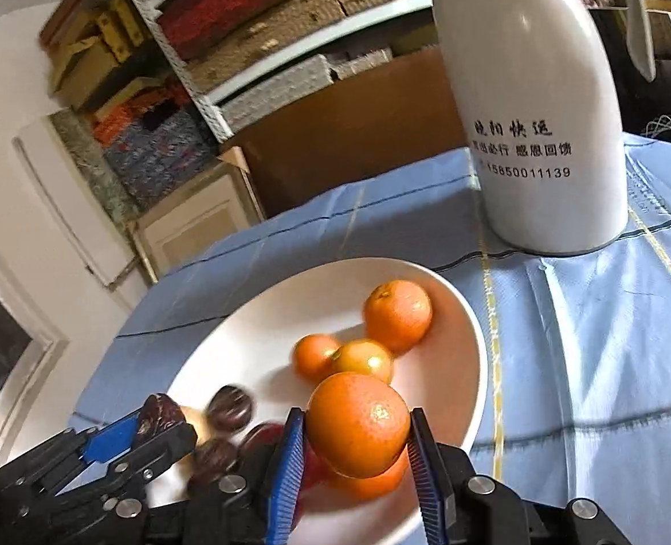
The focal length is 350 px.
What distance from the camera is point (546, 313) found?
0.668 ft

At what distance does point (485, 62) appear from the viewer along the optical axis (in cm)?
19.7

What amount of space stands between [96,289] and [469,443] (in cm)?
151.4

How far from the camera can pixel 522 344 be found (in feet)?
0.653

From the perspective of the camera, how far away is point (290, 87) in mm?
1028

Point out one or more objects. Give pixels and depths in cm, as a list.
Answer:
- round orange mandarin (357, 424): 9.9 cm
- blue checked tablecloth (643, 375): 13.7 cm

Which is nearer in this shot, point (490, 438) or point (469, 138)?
point (490, 438)

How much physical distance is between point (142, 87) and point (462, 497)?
1.688m

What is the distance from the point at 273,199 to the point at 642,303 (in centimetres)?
113.4

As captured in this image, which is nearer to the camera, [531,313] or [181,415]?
[181,415]

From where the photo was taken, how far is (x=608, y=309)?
183 mm

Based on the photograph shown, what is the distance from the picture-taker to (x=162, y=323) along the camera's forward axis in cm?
49.7

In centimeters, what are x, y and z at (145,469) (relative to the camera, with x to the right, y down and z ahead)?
(-9.1, 8.7, 12.8)

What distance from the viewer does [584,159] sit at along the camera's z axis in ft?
0.629

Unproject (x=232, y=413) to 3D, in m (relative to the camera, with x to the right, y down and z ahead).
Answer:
(-0.074, 0.097, 0.228)

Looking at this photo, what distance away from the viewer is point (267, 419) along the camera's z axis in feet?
0.789

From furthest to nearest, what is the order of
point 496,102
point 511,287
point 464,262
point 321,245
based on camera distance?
point 321,245, point 464,262, point 511,287, point 496,102

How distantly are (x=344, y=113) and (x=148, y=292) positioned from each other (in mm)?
741
